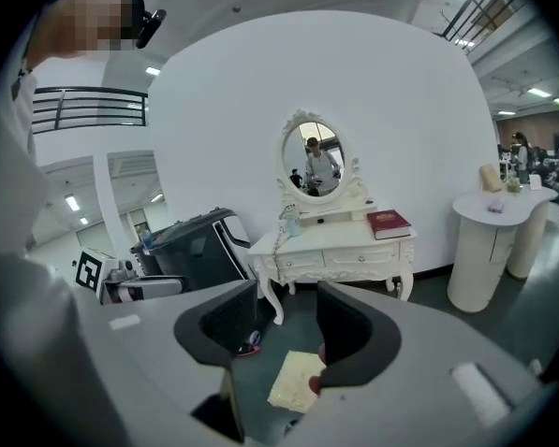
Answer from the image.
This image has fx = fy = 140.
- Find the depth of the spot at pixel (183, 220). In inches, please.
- Approx. 69.3 in
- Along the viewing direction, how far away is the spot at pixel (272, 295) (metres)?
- Approx. 1.031 m
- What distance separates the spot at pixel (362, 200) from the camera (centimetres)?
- Approx. 89.3 cm
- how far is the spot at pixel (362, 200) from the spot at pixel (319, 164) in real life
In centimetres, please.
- Approx. 41.2 cm
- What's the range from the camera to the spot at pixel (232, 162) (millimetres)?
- Approx. 1169 mm
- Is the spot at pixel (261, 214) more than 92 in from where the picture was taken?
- No
